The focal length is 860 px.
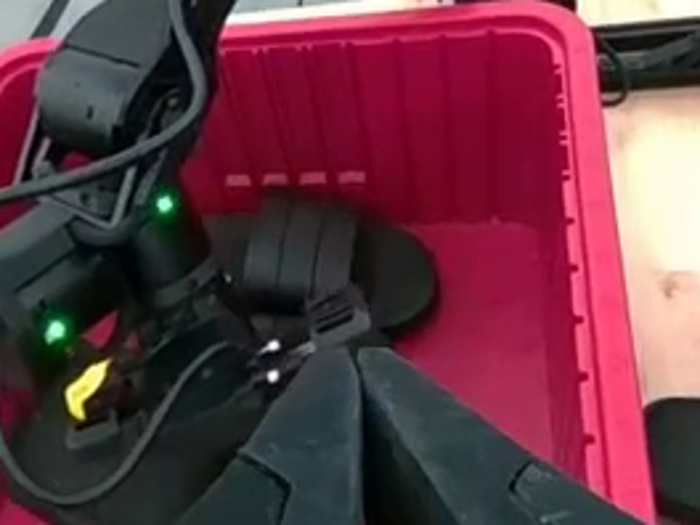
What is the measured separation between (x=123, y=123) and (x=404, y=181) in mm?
337

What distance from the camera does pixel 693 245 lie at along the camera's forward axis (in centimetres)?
68.6

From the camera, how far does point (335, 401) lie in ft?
0.29

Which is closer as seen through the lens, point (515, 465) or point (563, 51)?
point (515, 465)

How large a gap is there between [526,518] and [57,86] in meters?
0.39

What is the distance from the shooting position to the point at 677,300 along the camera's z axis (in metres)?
0.66

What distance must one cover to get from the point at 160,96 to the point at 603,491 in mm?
264

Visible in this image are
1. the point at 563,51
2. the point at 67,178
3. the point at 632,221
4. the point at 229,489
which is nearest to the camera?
the point at 229,489

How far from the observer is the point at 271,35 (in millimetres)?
603

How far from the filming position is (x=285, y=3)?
2675mm

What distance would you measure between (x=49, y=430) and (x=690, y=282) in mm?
474

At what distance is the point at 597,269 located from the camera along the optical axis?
0.44m

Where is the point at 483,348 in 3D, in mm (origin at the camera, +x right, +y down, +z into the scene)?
(95, 62, 639)

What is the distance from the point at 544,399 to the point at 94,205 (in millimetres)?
352

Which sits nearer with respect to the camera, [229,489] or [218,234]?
[229,489]

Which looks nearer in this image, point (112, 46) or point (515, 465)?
point (515, 465)

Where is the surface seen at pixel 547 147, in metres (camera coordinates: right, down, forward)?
(0.132, -0.079, 0.595)

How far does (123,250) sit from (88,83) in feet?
0.27

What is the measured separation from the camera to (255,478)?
72 millimetres

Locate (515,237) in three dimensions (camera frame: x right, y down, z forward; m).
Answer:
(0.130, -0.021, 0.699)

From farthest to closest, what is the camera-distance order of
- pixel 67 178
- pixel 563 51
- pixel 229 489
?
pixel 563 51
pixel 67 178
pixel 229 489

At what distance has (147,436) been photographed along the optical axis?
41.0 centimetres

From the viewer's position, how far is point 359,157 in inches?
26.63
